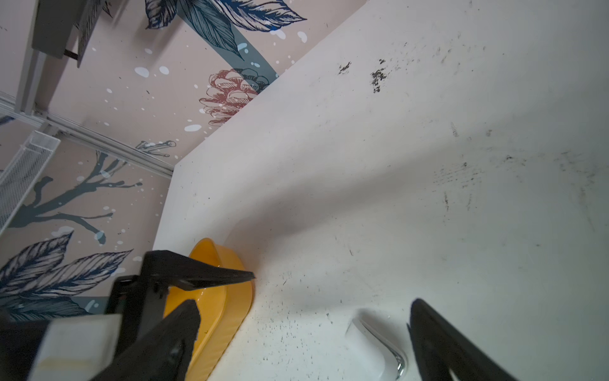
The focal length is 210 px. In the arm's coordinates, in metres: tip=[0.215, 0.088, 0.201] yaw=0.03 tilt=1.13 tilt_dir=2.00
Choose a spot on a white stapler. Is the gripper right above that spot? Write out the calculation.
White stapler: pixel (375, 346)
Spot straight below the gripper: (416, 313)
Offset right in the picture ≈ -0.037 m
Offset up in the picture ≈ -0.026 m
Picture right, in the arm's axes = (cos(yaw), sin(yaw)) = (cos(0.03), sin(0.03)) = (1.000, 0.030)
Picture up, in the arm's axes = (-sin(yaw), cos(yaw)) = (-0.030, 1.000)
Move = offset right · picture right + offset up · picture up = -0.037 · (1.000, 0.030) + (-0.026) · (-0.030, 1.000) = (-0.036, -0.027) m
Target = tip + move = (0.215, 0.088) + (-0.036, -0.027) = (0.179, 0.061) m
Distance to move = √((-0.036)² + (-0.027)²) = 0.045 m
Lined up (within 0.02 m)? 0.045 ≥ 0.02, so no
